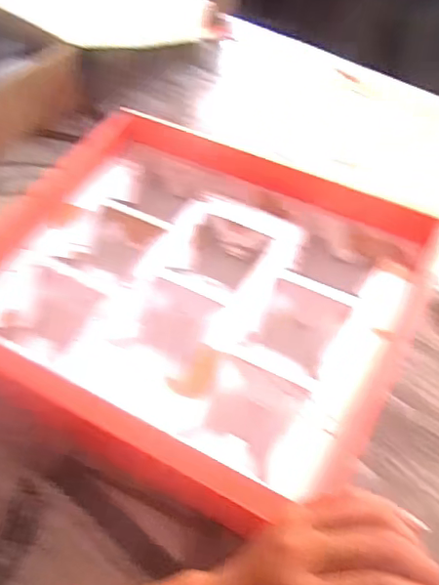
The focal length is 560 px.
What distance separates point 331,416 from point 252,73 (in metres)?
0.596

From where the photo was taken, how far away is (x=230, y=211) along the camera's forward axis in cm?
58.1

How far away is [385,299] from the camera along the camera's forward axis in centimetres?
51.3

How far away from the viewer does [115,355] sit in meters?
0.498

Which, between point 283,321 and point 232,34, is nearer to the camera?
point 283,321

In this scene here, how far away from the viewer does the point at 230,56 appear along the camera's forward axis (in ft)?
2.908

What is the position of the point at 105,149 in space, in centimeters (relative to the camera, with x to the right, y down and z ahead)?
(-12.7, -15.8, 63.3)

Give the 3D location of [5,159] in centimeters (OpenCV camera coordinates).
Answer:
(-27.2, -16.8, 71.4)

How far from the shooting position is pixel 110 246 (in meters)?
0.602

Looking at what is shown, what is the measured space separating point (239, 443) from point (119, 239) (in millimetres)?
265

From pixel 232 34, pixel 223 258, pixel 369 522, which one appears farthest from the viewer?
pixel 232 34

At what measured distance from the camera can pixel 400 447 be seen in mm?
472

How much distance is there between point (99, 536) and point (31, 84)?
0.544 meters

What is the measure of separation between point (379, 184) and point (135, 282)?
0.424m

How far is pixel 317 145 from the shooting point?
2.660 feet

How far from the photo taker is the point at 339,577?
10.63 inches

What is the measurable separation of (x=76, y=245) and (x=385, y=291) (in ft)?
1.018

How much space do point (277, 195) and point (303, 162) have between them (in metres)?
0.212

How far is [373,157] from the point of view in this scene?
79.3 centimetres

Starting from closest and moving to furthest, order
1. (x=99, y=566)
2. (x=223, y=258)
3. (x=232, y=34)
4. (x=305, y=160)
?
(x=99, y=566) < (x=223, y=258) < (x=305, y=160) < (x=232, y=34)

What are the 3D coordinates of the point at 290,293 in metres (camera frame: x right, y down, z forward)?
(0.067, 0.001, 0.541)

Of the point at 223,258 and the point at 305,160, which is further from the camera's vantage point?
the point at 305,160
